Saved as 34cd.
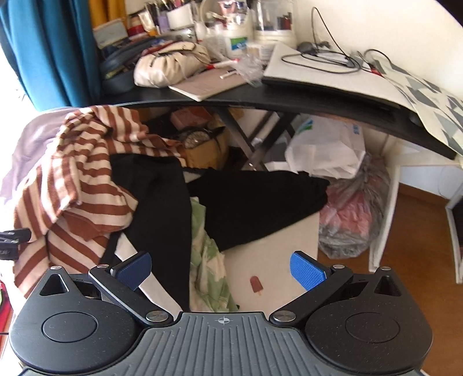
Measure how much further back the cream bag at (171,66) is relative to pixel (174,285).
0.191 metres.
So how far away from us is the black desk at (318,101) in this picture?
0.426 metres.
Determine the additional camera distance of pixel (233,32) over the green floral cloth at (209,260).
0.176 metres.
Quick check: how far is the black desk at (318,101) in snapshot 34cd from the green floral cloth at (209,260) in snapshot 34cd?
0.425 metres.
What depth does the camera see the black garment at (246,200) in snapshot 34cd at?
0.535 metres.
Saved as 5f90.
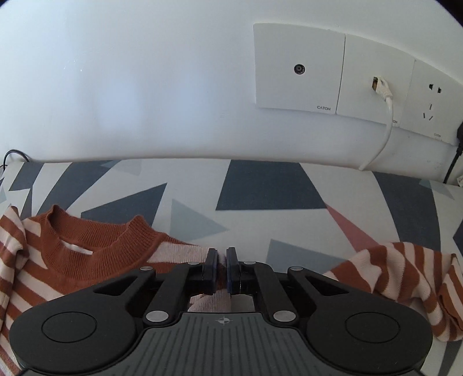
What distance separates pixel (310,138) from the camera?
0.252 metres.
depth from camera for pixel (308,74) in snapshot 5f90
0.191 metres.
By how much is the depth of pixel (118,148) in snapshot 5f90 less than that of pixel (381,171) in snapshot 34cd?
0.537 metres.
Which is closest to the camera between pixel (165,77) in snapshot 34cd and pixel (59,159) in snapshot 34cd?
Pixel (59,159) in snapshot 34cd.
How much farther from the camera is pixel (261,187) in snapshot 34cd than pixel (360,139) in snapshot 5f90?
0.321 metres.
